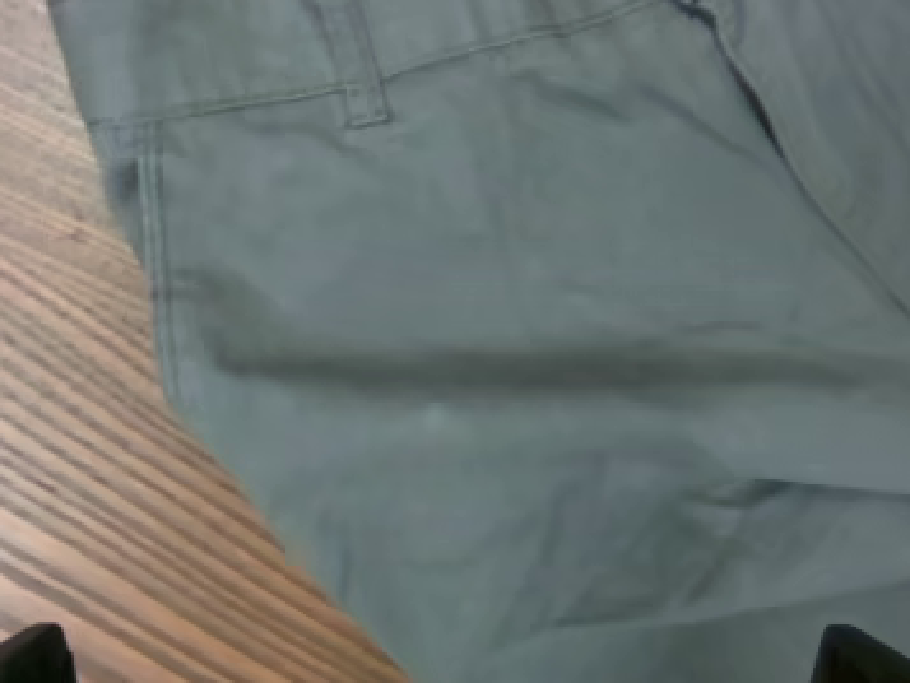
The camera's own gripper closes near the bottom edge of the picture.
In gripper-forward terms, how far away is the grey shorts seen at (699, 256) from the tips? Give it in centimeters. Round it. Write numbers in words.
Twenty-one centimetres
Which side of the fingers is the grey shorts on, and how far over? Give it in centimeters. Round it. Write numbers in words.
Right nine centimetres
